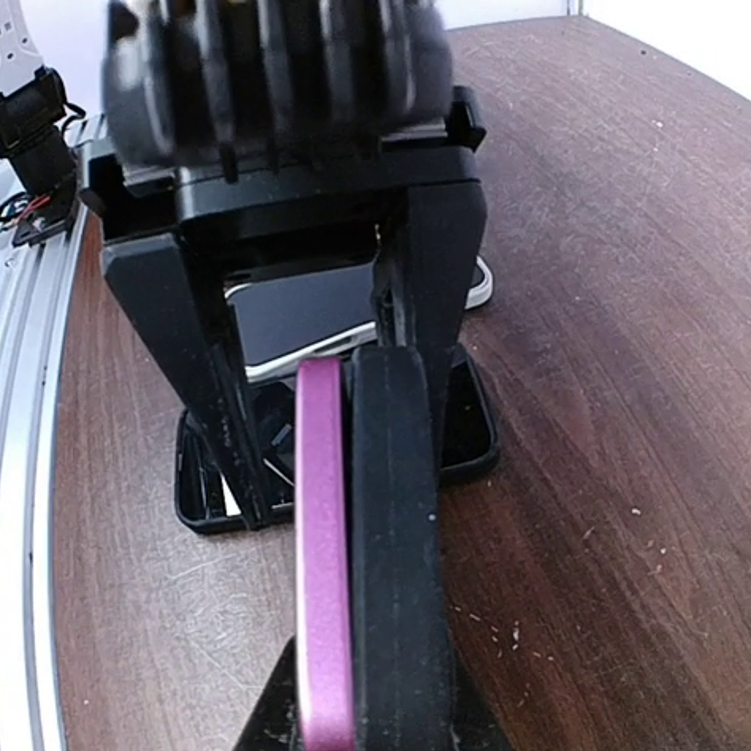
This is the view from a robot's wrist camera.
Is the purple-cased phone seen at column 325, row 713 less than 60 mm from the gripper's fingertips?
Yes.
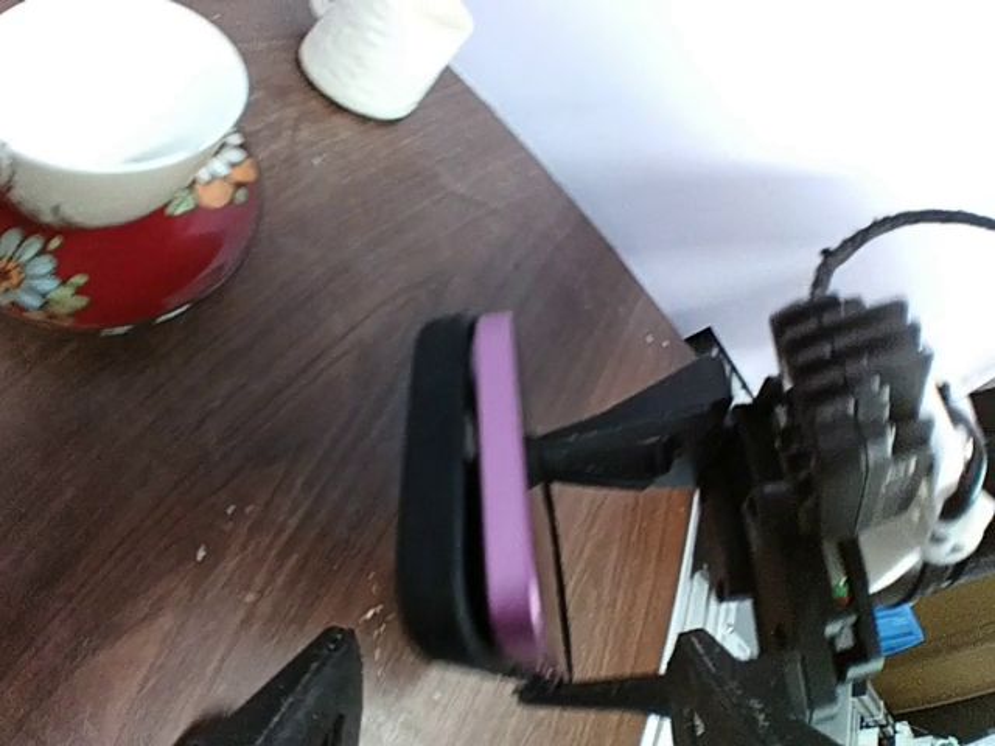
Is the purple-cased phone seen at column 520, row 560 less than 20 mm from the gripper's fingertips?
No.
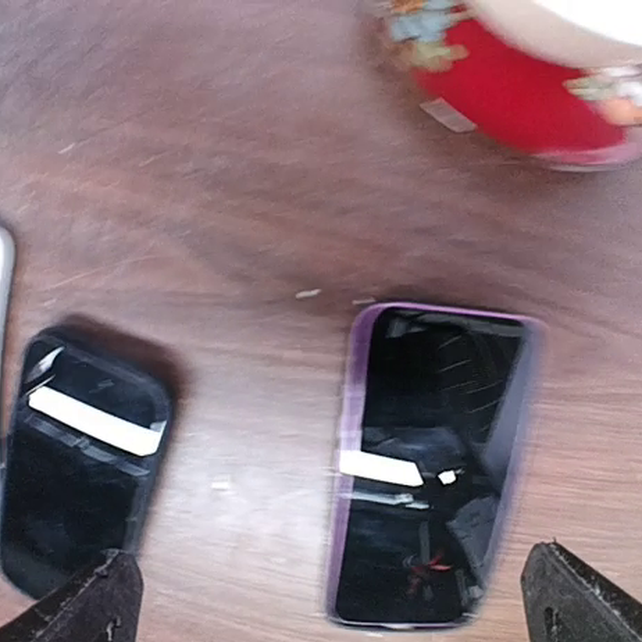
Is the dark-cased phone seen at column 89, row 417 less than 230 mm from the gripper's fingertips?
Yes.
